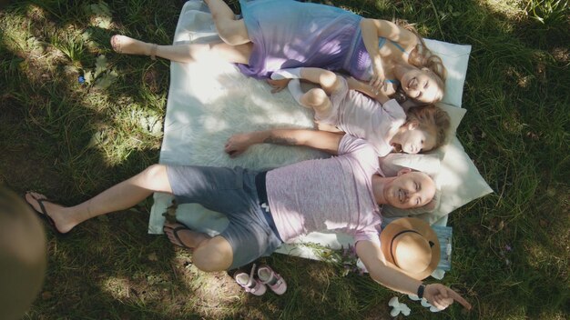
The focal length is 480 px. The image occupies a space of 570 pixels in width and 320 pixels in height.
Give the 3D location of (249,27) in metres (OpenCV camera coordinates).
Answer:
(-0.25, -0.93, 3.33)

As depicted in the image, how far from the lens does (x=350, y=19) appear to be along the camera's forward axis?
11.4 ft

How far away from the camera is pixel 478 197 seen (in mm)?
3658

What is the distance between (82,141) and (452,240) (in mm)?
2862

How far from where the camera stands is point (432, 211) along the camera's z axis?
347 cm

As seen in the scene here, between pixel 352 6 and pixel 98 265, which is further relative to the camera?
pixel 352 6

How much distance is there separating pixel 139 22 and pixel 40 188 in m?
1.41

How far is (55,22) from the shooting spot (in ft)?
11.4

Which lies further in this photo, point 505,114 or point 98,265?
point 505,114

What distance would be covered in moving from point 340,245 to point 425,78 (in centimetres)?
135

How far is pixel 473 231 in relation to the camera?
3773mm

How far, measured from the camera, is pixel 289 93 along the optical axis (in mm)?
3652

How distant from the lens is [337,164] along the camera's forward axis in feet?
10.8

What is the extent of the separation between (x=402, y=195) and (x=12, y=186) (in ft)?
8.64

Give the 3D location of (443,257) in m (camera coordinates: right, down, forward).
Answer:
(1.17, 0.72, 3.50)

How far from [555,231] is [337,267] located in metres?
1.83

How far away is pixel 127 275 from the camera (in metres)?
3.31

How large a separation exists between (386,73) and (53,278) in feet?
9.00

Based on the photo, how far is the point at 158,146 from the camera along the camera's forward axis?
3.47 metres

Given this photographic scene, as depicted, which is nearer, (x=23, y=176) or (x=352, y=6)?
(x=23, y=176)

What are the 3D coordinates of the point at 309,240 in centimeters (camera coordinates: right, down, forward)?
(18, 60, 351)
